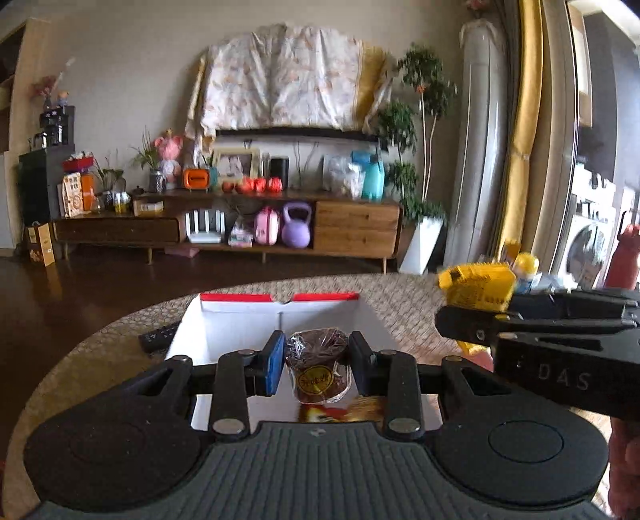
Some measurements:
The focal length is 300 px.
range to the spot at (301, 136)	171 centimetres
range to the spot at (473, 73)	133 centimetres
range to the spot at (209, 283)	158 centimetres
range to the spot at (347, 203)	163 centimetres
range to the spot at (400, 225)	170 centimetres
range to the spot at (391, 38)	143 centimetres
